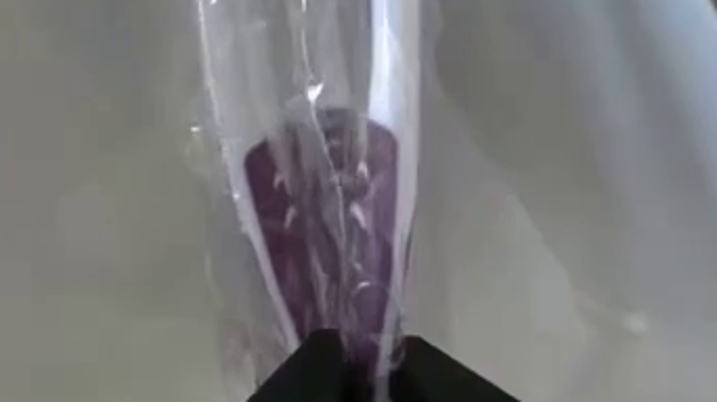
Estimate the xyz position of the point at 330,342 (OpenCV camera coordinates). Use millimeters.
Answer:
(-4, 21, 100)

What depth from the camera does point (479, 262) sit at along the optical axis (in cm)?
17.3

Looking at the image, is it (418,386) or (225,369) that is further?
(225,369)

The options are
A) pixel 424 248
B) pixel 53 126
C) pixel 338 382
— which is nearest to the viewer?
pixel 338 382

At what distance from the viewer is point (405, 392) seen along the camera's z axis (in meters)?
0.09

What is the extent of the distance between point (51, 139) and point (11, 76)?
0.01 metres

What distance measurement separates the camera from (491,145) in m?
0.17

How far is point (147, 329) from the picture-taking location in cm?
15.0

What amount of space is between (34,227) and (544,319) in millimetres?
127

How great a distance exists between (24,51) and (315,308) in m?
0.08

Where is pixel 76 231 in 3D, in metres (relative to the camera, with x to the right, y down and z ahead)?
(-0.061, 0.007, 0.143)

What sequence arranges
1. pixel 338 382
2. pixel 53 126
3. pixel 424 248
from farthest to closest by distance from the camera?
pixel 424 248 → pixel 53 126 → pixel 338 382

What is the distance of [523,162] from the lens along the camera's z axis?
173mm

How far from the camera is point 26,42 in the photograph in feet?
0.45

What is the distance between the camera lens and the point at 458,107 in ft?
0.55

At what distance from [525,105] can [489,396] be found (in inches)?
4.13

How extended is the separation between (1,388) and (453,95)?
12.4 centimetres

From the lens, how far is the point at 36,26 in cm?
13.7

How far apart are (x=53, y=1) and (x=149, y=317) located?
0.07 meters

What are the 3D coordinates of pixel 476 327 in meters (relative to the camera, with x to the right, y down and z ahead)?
(0.030, 0.033, 0.174)

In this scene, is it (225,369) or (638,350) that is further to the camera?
(638,350)

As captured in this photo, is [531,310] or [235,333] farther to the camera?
[531,310]

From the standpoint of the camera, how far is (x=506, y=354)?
178 millimetres
